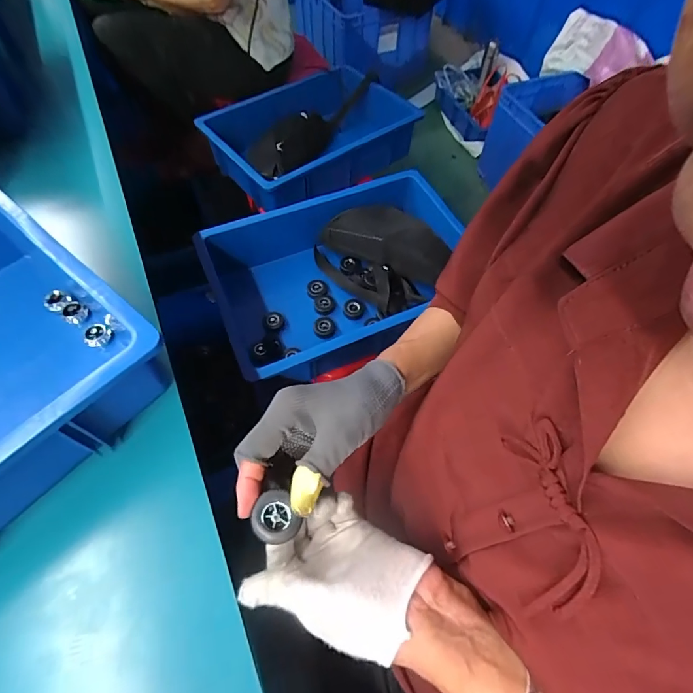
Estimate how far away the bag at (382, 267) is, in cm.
75.4
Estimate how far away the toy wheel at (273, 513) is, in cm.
29.7
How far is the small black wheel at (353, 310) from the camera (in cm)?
75.0
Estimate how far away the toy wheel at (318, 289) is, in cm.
77.5
